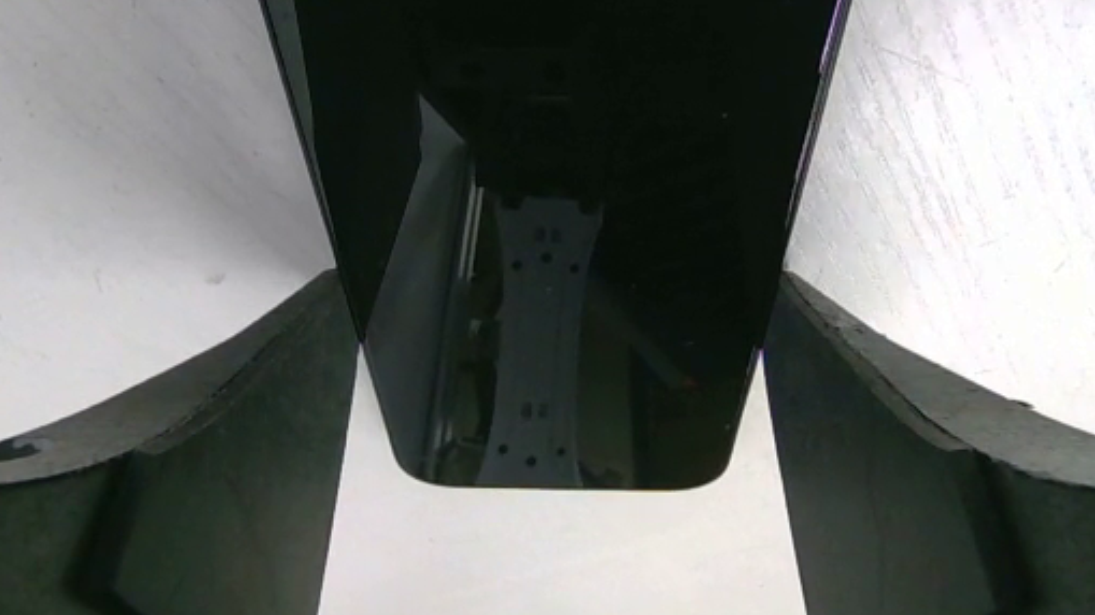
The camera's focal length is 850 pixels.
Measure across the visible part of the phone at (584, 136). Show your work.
True size ≈ 6.9 cm
Endpoints: (300, 136), (812, 136)
Size in pixels = 812 - 300 = 512 px
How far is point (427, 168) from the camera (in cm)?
11.7
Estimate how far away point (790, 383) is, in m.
0.129
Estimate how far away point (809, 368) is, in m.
0.118
